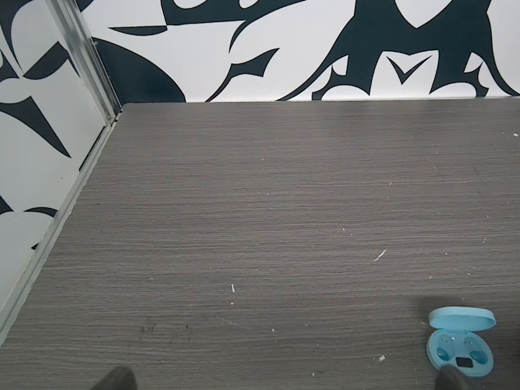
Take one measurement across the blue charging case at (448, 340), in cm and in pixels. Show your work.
Physical span ≈ 5.5 cm
Opposite edges: (428, 339), (486, 343)
Span in pixels = √((486 − 428)² + (343 − 339)²) = 58 px
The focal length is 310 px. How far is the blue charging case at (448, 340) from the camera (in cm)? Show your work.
Distance from the camera = focal length × physical span ÷ span in pixels = 310 × 5.5 ÷ 58 = 29.4 cm
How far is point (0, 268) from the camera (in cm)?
40.4
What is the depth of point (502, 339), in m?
0.327
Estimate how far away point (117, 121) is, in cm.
58.3
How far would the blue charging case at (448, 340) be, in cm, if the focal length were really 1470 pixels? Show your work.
Distance from the camera = focal length × physical span ÷ span in pixels = 1470 × 5.5 ÷ 58 = 139.4 cm
